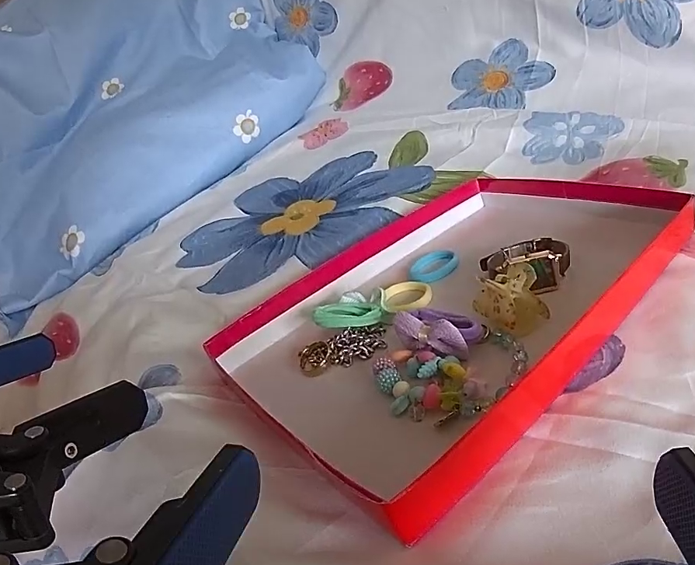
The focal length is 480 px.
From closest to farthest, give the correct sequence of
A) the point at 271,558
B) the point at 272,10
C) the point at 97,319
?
the point at 271,558
the point at 97,319
the point at 272,10

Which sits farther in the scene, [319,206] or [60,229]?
[60,229]

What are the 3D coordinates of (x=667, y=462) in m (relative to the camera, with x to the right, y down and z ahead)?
(0.070, 0.040, 0.083)

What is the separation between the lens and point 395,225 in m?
0.39

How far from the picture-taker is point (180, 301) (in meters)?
0.43

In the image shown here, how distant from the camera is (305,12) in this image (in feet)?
2.55

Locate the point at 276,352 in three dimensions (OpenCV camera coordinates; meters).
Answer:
(-0.050, 0.048, 0.329)

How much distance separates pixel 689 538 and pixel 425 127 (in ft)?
1.86

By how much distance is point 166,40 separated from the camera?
79.5 cm

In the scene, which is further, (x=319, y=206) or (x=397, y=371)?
(x=319, y=206)

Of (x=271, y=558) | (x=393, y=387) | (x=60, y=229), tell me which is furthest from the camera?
(x=60, y=229)

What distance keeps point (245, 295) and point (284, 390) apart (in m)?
0.13

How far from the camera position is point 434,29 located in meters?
0.63

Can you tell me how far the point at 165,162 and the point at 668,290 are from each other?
0.66 metres

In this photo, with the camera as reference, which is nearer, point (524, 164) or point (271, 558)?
point (271, 558)

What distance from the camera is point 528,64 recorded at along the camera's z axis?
55.3 cm

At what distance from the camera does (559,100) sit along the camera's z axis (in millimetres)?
514

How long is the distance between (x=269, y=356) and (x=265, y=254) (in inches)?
6.36

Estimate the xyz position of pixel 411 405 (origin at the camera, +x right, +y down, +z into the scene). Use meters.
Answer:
(0.030, 0.060, 0.227)

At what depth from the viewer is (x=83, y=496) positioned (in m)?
0.22

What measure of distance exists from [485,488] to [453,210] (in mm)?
295

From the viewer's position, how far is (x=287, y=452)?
8.55 inches

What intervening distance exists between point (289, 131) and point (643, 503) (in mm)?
764
